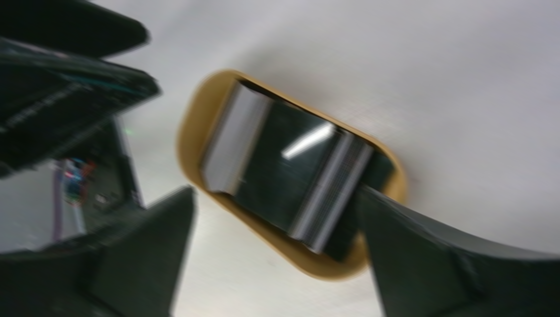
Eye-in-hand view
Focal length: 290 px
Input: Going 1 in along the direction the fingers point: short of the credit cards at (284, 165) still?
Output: Yes.
